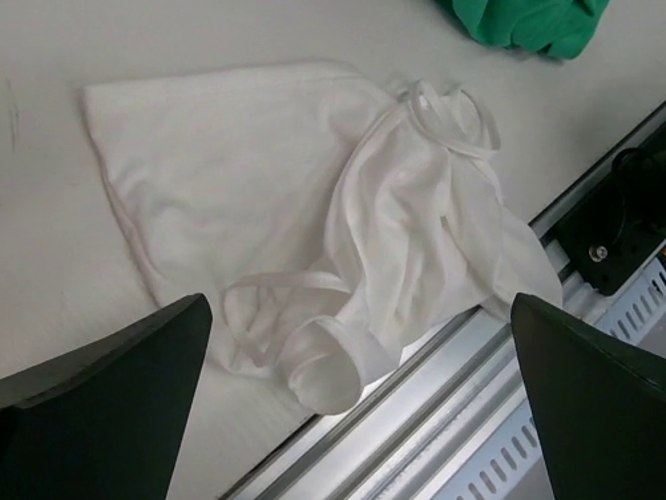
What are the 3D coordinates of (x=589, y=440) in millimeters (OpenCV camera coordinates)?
(50, 37, 98)

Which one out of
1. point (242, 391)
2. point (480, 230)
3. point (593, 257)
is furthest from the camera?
point (593, 257)

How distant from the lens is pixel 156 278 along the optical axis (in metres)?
0.30

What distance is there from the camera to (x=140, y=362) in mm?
109

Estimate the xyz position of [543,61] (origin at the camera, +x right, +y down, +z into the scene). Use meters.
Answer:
(0.170, -0.152, 0.409)

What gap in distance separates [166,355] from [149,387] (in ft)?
0.03

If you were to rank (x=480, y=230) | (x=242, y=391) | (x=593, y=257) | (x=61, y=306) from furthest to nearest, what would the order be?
(x=593, y=257), (x=480, y=230), (x=242, y=391), (x=61, y=306)

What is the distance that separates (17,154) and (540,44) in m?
0.36

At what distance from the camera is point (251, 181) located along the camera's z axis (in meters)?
0.33

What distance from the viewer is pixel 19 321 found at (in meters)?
0.28

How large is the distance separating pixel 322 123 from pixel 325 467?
0.22 meters

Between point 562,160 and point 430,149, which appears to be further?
point 562,160

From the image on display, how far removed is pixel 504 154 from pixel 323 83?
5.75 inches

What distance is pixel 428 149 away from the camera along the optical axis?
352 millimetres

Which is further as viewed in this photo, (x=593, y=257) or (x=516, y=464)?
(x=593, y=257)

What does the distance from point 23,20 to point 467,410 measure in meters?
0.36

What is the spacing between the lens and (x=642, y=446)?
0.08m

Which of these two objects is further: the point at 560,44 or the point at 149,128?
the point at 560,44

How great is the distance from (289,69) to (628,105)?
0.30 m

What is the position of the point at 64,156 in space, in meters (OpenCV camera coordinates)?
(-0.149, -0.052, 0.298)

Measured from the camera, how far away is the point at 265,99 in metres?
0.34

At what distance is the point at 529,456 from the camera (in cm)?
35.6

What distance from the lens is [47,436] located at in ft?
0.26
